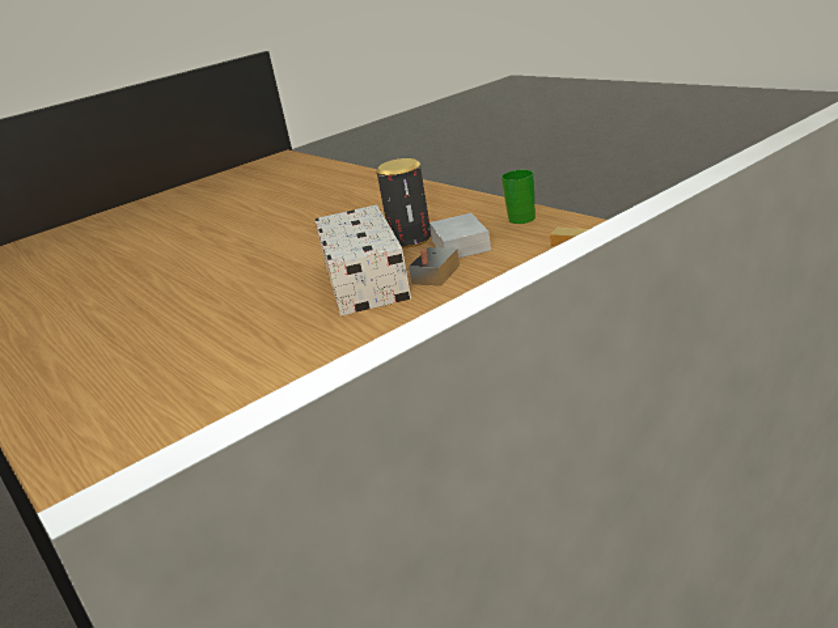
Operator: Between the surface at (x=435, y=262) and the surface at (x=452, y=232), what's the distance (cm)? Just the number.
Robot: 9.5
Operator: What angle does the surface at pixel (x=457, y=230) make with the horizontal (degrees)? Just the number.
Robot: 1
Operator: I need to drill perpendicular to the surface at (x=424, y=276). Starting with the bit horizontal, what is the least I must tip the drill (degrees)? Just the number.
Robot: 0
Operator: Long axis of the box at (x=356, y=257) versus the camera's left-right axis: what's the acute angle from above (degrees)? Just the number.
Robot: 78
